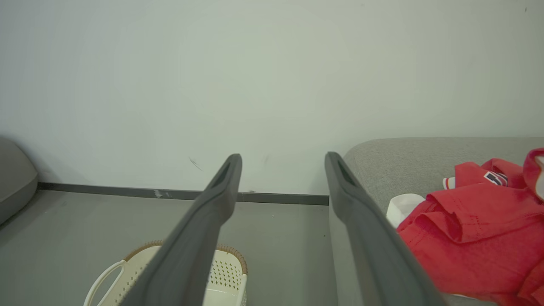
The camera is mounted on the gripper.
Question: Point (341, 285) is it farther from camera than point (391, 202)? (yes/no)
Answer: Yes.

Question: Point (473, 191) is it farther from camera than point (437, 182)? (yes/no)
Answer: No.

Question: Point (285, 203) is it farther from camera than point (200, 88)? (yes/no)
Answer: Yes.

